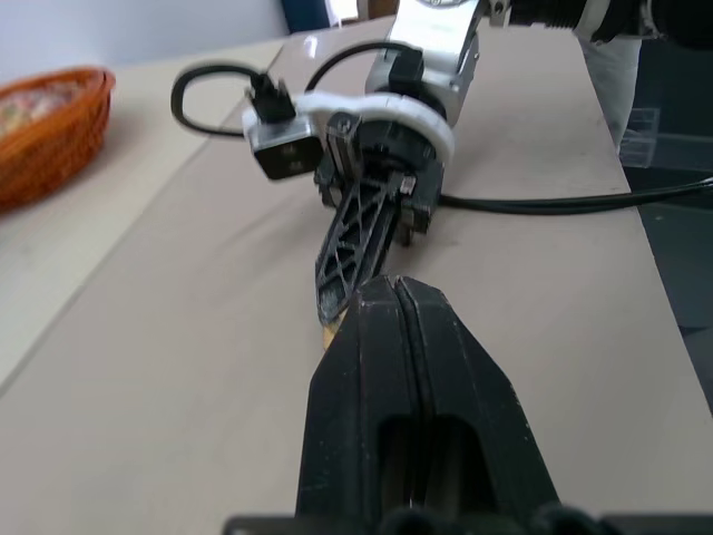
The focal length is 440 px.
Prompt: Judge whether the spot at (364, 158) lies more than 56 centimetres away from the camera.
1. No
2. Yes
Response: 1

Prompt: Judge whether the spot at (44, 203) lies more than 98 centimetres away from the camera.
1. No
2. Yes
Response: 1

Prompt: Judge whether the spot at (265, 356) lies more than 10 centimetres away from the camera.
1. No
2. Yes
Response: 2

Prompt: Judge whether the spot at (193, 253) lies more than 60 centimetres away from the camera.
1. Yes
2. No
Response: 2

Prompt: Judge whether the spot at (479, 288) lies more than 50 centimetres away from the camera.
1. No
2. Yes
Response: 1

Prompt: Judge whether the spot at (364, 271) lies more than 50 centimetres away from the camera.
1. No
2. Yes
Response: 1

